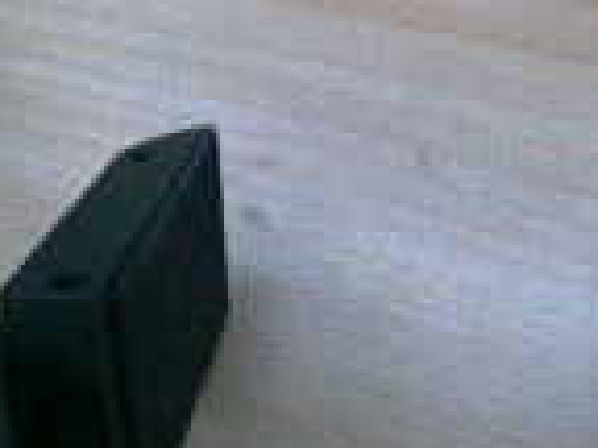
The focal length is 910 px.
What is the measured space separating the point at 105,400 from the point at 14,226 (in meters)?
0.056

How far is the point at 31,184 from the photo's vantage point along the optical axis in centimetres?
12.0

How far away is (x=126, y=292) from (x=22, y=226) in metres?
0.055

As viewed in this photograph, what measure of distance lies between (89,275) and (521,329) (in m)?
0.057

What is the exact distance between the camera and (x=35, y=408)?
6.9 centimetres

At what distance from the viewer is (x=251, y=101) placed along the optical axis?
0.123 metres

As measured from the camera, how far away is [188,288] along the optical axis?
0.273ft

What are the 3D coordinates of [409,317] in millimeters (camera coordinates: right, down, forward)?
(13, 11, 108)

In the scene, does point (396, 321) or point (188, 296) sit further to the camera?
point (396, 321)

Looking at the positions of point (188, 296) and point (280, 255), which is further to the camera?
point (280, 255)

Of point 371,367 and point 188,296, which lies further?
point 371,367

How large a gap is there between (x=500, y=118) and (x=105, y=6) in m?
0.059

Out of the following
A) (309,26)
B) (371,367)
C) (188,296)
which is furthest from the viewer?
(309,26)

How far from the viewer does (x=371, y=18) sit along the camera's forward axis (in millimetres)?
127

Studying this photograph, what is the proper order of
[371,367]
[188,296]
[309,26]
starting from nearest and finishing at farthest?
1. [188,296]
2. [371,367]
3. [309,26]

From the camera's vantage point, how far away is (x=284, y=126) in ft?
0.396

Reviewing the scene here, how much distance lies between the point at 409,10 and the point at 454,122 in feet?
0.064

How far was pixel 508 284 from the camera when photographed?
0.108 m

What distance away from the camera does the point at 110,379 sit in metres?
0.068

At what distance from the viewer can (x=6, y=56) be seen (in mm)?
129

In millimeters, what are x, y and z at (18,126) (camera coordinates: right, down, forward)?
(-37, -13, 125)

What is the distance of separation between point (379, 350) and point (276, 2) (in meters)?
0.053

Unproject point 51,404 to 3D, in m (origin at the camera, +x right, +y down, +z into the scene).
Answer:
(-0.017, 0.013, 0.068)
